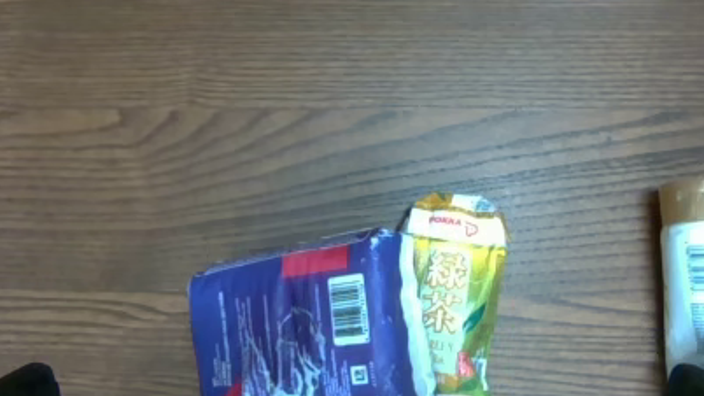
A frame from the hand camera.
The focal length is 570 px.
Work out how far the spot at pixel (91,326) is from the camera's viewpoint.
Looks like 36.6 cm.
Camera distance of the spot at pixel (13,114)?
The spot at pixel (13,114) sits about 39.1 cm away.
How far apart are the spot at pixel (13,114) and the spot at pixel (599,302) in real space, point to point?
approx 41.0 cm
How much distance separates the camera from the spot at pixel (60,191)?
Maybe 38.1 cm.
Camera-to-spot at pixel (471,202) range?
33.3 cm, roughly.
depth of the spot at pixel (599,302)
Roughly 35.3 cm.
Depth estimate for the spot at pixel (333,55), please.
Depth: 38.6 cm.
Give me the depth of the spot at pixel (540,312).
Depth: 35.4 cm.
